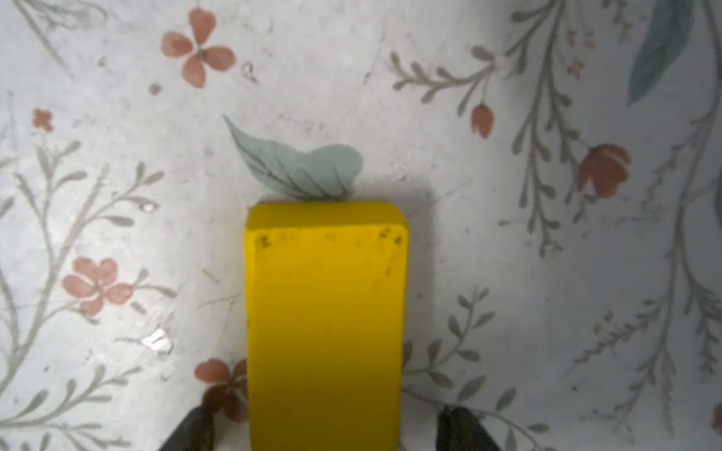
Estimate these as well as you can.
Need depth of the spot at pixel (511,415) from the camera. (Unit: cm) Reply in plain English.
The spot at pixel (511,415) sits about 10.8 centimetres away.
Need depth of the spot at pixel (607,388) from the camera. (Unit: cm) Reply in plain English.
The spot at pixel (607,388) sits about 11.0 centimetres away.
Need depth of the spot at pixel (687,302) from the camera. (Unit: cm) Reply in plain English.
The spot at pixel (687,302) sits about 10.7 centimetres away.
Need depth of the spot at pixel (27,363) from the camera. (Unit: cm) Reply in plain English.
The spot at pixel (27,363) sits about 8.5 centimetres away.
